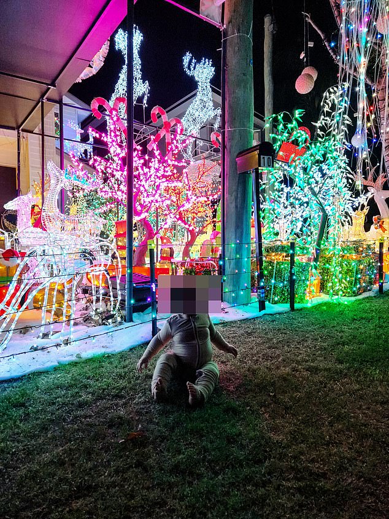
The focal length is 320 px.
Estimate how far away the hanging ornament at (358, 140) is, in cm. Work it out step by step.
Edge pixels: (357, 131), (357, 148)
Actual span ≈ 17.8 cm
Span in the image = 148 − 131 = 17 px
Distance = focal length × actual span ÷ span in the image = 320 × 17.8 ÷ 17 = 335.1 cm
